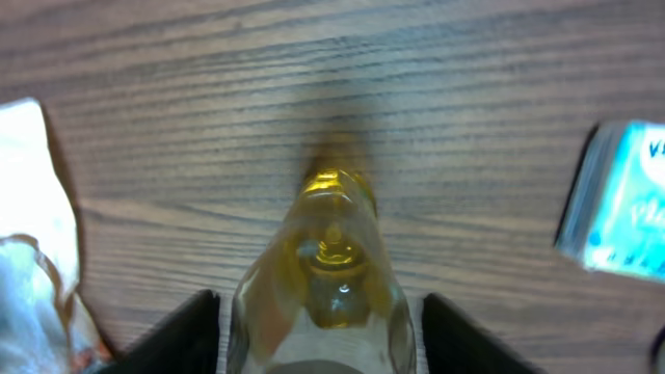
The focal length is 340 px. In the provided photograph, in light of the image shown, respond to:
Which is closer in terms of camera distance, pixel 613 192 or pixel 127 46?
pixel 613 192

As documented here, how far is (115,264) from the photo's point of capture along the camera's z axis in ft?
0.70

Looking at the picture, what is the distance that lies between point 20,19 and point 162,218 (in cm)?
13.5

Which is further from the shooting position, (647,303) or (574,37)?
(647,303)

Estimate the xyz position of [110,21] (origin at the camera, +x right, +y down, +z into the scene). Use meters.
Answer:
(-0.121, -0.091, 0.185)

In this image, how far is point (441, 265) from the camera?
0.20 m

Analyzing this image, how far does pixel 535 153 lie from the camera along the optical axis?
0.19m

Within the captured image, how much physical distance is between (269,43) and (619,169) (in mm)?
188

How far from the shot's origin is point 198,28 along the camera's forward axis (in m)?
0.18

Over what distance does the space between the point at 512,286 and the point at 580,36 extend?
14.2cm

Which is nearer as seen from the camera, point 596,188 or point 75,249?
point 596,188

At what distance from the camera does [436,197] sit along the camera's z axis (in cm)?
19.4

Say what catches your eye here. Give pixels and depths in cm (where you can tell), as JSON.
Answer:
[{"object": "teal packet", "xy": [623, 203], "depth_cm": 16.2}, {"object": "bottle", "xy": [327, 239]}]

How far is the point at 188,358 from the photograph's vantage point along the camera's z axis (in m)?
0.07

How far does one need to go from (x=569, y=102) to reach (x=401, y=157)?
0.309 ft

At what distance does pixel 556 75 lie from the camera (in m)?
0.18

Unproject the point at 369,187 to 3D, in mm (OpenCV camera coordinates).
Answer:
(23, 1, 194)

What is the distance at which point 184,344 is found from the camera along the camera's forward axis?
0.222ft
